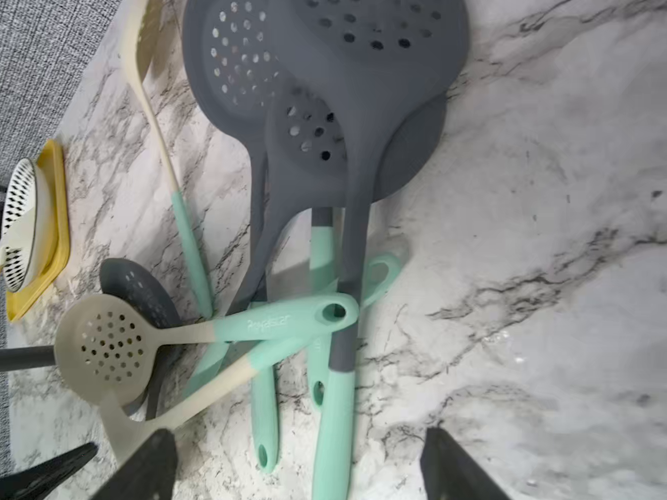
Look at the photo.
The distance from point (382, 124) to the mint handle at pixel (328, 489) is 191 millimeters.
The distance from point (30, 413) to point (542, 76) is 802 millimeters.
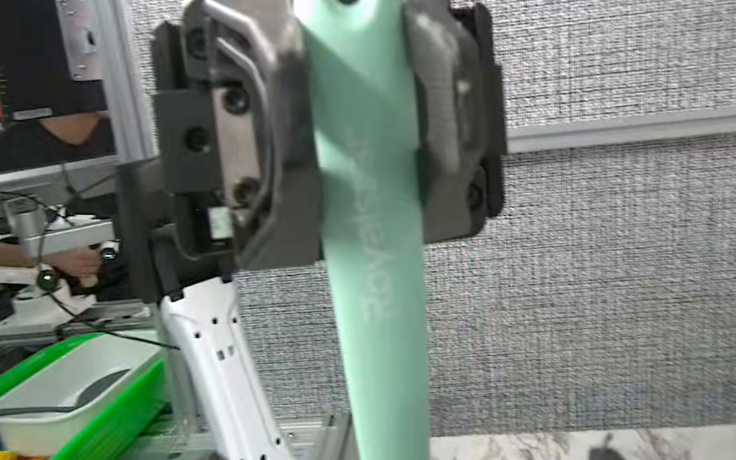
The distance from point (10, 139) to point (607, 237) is 912 millimeters.
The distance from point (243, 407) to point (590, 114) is 542 millimeters.
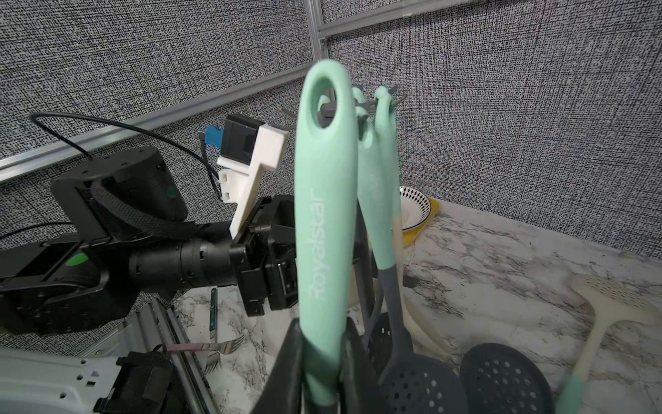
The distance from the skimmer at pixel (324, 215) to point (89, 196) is 199 millimeters.
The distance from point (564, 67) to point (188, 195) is 881 millimeters.
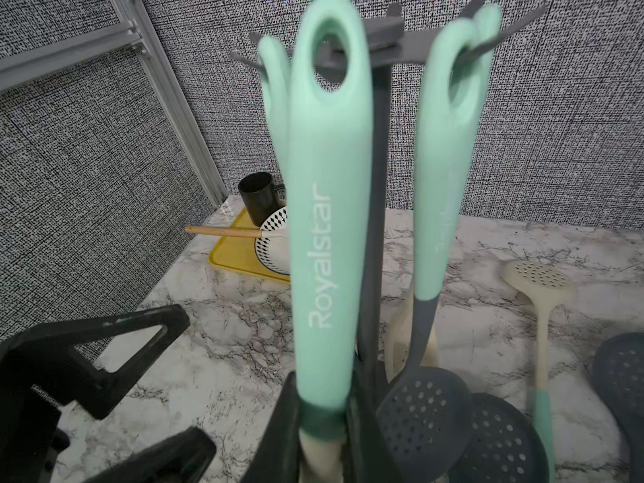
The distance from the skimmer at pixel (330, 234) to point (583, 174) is 640 millimeters.
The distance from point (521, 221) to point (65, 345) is 710 millimeters.
